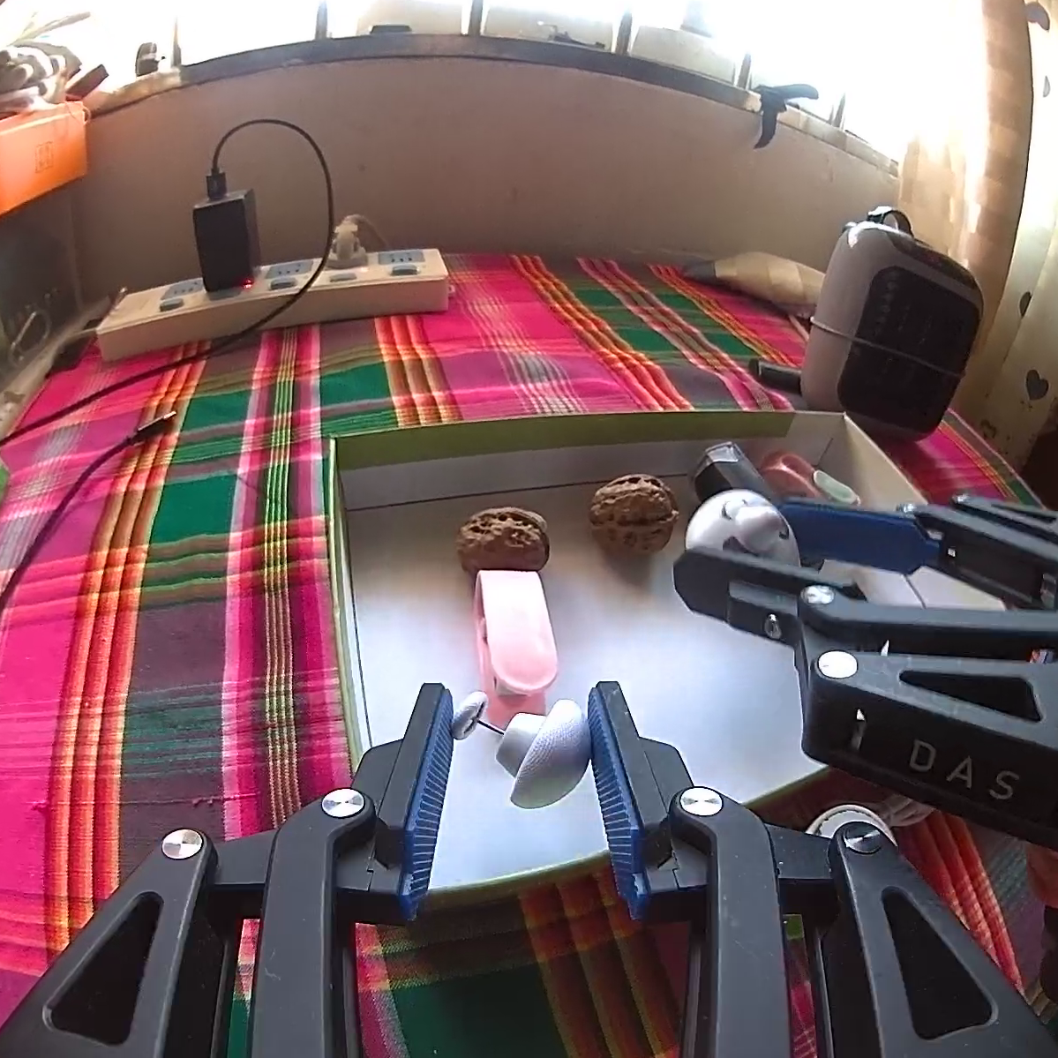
Tell me the width of the walnut at (633, 512) in the real world. Something like 32 mm.
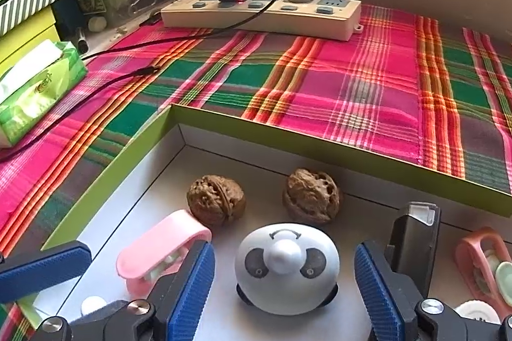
Tell me the width of the white panda-faced ball at (285, 266) in the real world. Something like 45 mm.
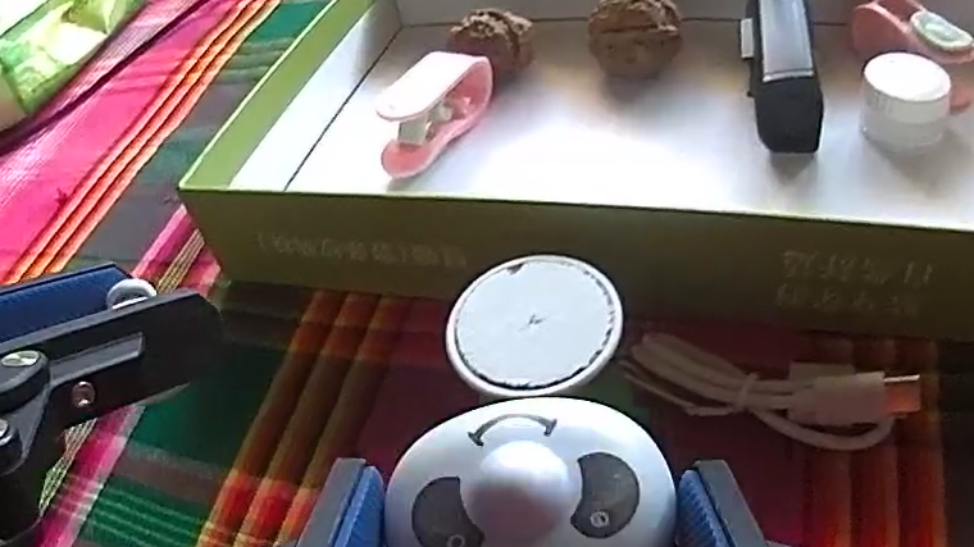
Tell me the width of the pink clip at (438, 101) in the real world. Something like 25 mm.
